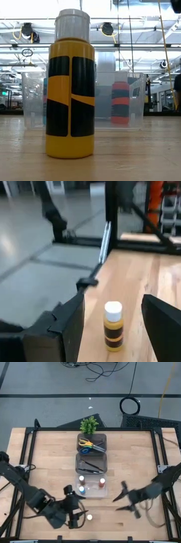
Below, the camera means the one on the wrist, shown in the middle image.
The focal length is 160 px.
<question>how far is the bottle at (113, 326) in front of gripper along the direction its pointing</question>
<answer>122 mm</answer>
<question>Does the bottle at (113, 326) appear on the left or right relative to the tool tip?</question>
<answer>Right</answer>
